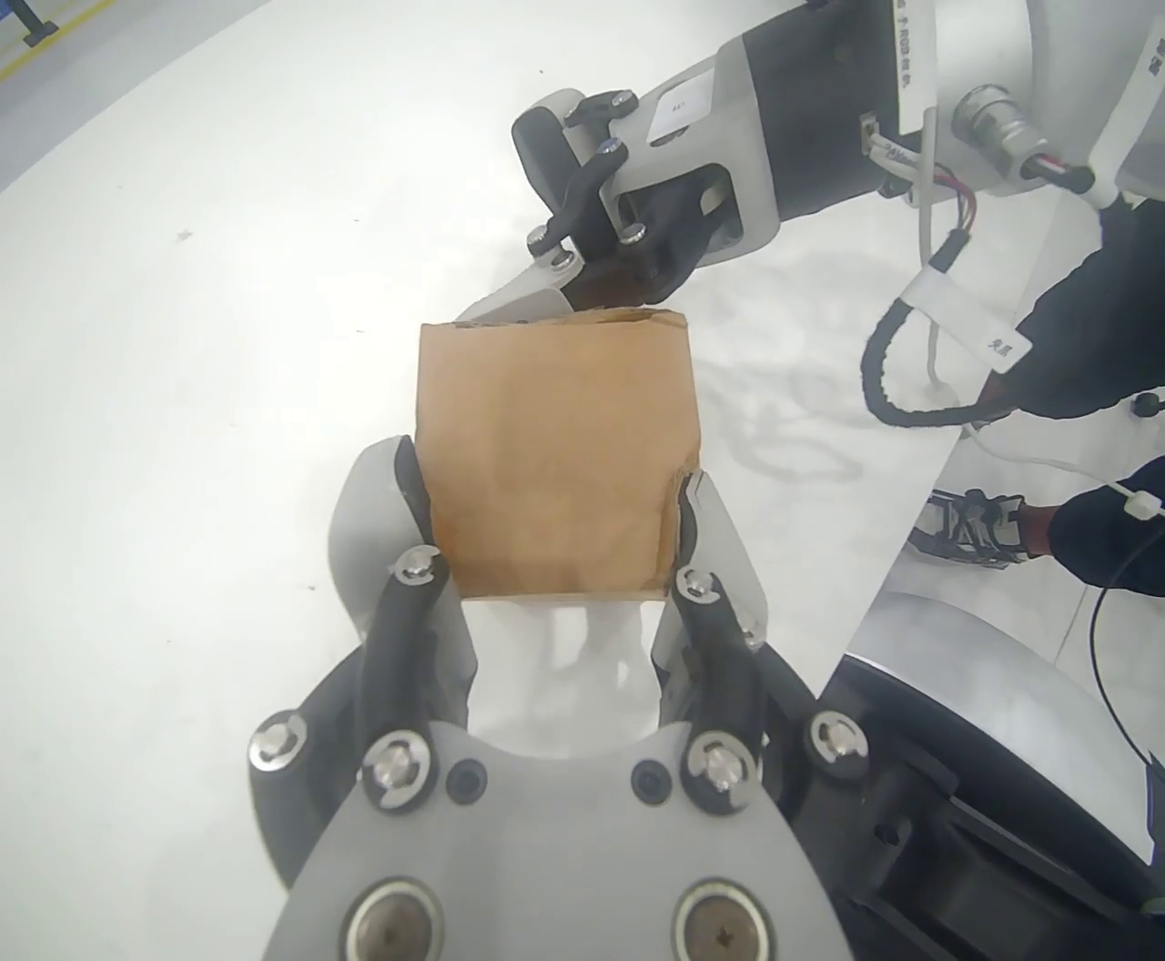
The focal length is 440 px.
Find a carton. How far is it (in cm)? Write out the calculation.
Pixel: (555, 436)
Edges: (417, 454), (699, 454)
Apparent size = 699 - 417 = 282 px
Real size ≈ 7.7 cm
Depth = focal length · real size / apparent size = 440 · 7.7 / 282 = 12.0 cm
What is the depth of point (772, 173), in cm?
12.4
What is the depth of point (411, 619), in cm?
8.0
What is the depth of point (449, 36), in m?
0.303
